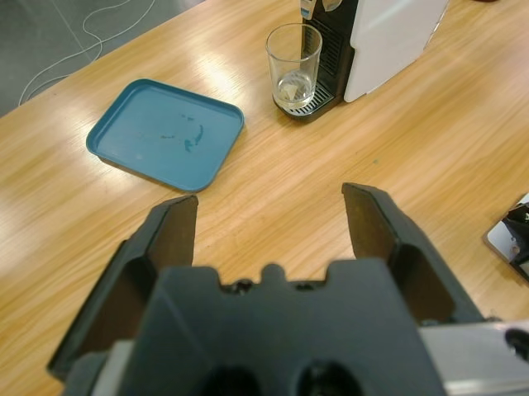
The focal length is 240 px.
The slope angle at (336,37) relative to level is 86 deg.
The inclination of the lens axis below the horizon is 66 deg.
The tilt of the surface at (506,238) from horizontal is 7 deg.
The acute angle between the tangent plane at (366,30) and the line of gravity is 2 deg.
